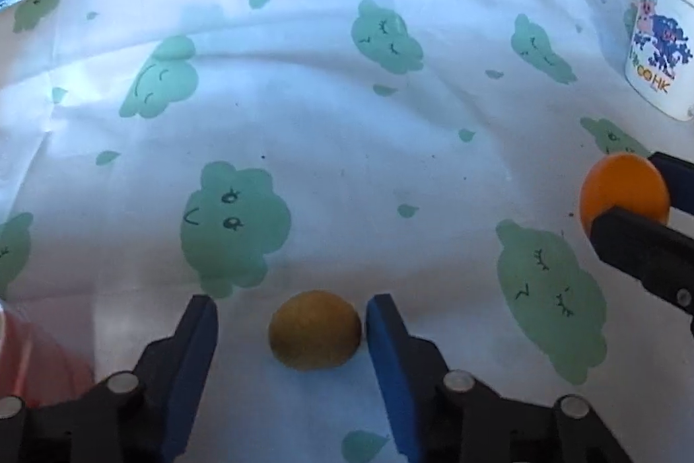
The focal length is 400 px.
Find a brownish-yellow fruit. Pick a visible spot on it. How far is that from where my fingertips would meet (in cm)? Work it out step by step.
Where the fingertips would meet: pixel (289, 308), depth ≈ 13.1 cm
Brownish-yellow fruit: pixel (314, 331), depth ≈ 10.9 cm
Ahead = object depth − fingertip depth = 10.9 − 13.1 = -2.2 cm
Right of the fingertips ≈ 0.7 cm
Down from the fingertips ≈ 0.1 cm
Distance = √(ahead² + right² + down²) = √((-2.2)² + 0.7² + 0.1²) = 2.3 cm
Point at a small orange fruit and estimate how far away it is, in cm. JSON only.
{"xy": [623, 179], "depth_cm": 9.4}
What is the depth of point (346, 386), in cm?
11.4
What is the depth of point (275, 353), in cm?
11.4
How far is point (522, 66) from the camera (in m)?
0.230
